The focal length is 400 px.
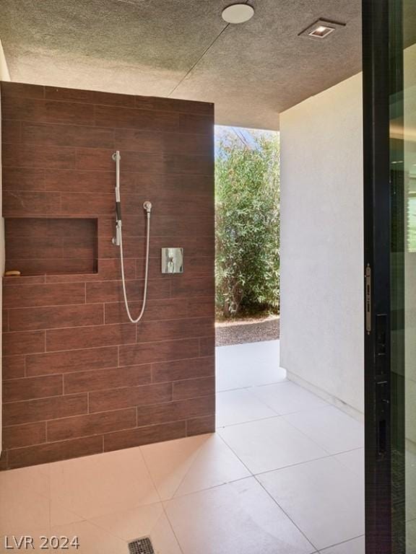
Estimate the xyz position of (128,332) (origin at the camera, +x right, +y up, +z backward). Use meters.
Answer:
(-0.52, -0.36, -2.58)

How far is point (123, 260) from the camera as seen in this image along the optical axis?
2.54 metres

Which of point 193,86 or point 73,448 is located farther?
point 193,86

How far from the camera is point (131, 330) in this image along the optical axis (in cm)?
259

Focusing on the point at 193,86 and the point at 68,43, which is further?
the point at 193,86

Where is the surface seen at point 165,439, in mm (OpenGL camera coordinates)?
(-290, -1100, -2682)

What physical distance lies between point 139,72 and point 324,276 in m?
2.08

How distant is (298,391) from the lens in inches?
139

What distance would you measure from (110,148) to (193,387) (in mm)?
1665

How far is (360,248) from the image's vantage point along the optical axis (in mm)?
2889

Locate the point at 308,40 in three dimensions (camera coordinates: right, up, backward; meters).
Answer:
(0.59, 1.38, -2.31)

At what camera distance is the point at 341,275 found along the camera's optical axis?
10.1 ft

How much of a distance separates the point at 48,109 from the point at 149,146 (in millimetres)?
625

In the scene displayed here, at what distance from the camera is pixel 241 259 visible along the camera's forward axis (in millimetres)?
5277

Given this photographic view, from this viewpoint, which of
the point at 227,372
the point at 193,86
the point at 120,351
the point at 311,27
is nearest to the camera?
the point at 311,27

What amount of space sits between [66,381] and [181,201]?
4.48ft

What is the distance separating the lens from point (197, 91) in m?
3.12

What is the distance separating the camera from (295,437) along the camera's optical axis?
8.92ft

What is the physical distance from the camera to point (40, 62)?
2.59 meters

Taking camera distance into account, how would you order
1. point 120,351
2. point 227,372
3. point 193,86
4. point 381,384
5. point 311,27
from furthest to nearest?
point 227,372, point 193,86, point 120,351, point 311,27, point 381,384

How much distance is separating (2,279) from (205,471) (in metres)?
1.62

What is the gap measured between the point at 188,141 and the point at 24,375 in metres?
1.80

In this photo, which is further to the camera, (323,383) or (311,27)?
(323,383)
